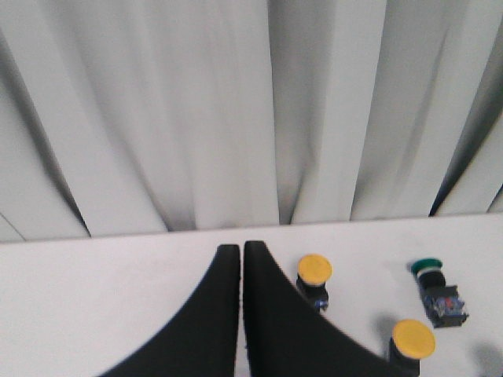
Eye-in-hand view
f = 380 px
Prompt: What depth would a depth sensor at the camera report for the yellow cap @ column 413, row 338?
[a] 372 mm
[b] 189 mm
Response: a

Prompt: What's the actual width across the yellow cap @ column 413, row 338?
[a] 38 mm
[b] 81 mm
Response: a

